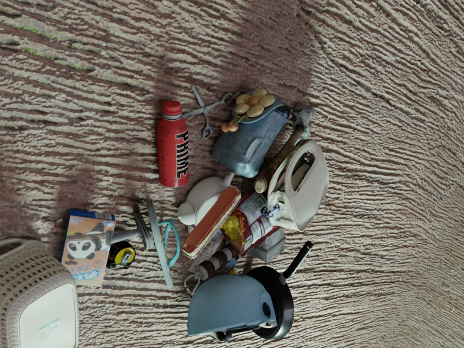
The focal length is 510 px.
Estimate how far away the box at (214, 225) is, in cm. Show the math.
Edges: (238, 189), (185, 255)
Physical size ~ 18.3 cm
Apparent size = sqrt((238 - 185)**2 + (255 - 189)**2) = 85 px
Depth = focal length * physical size / apparent size = 510 * 18.3 / 85 = 109.8 cm
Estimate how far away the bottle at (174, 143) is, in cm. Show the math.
Edges: (172, 100), (172, 187)
Physical size ~ 17.6 cm
Apparent size = 187 - 100 = 87 px
Depth = focal length * physical size / apparent size = 510 * 17.6 / 87 = 103.2 cm
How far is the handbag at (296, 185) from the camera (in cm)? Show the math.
Edges: (315, 142), (272, 225)
Physical size ~ 21.5 cm
Apparent size = sqrt((315 - 272)**2 + (225 - 142)**2) = 93 px
Depth = focal length * physical size / apparent size = 510 * 21.5 / 93 = 117.9 cm
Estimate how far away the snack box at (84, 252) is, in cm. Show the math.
Edges: (93, 211), (80, 285)
Physical size ~ 14.6 cm
Apparent size = sqrt((93 - 80)**2 + (285 - 211)**2) = 75 px
Depth = focal length * physical size / apparent size = 510 * 14.6 / 75 = 99.3 cm
